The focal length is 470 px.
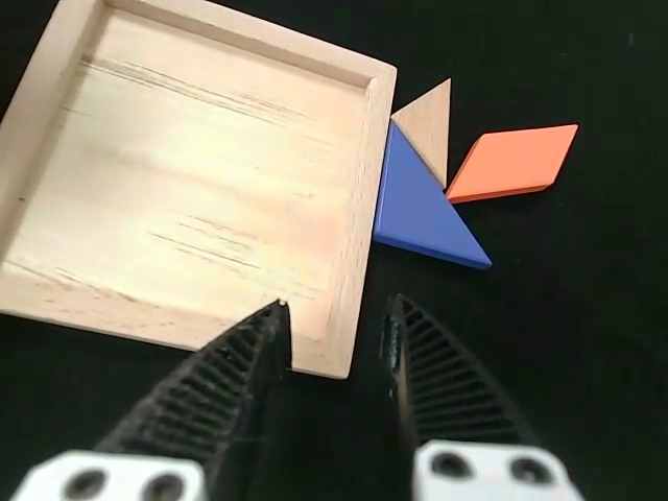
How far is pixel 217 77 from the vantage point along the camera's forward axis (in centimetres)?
17.3

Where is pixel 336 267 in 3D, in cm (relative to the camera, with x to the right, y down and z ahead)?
(-0.2, 0.6, 16.5)

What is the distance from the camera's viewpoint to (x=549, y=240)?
188 millimetres

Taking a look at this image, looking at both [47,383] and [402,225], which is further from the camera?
[402,225]

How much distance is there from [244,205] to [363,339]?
6.2 cm

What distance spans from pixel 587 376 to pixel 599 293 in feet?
0.111

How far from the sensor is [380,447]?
0.503ft

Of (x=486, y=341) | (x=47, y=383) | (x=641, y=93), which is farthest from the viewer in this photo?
(x=641, y=93)

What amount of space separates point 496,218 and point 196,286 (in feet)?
0.376

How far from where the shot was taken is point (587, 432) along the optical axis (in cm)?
17.2

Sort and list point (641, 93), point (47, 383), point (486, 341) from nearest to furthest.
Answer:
point (47, 383) < point (486, 341) < point (641, 93)

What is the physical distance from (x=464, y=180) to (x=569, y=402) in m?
0.090

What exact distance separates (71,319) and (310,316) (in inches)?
2.83

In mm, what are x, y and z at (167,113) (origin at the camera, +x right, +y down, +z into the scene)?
(-61, -48, 164)

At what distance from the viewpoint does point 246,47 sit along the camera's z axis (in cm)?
17.9

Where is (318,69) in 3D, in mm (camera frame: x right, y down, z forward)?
(-10, -71, 185)

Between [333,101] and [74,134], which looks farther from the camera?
[333,101]

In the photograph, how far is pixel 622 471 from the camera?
171 mm

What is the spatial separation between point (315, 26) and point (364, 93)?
0.107 feet

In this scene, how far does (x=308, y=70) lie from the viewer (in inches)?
7.26

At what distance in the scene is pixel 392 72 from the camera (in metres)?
0.191

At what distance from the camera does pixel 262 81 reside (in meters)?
0.177

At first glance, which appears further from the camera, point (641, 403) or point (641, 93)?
point (641, 93)
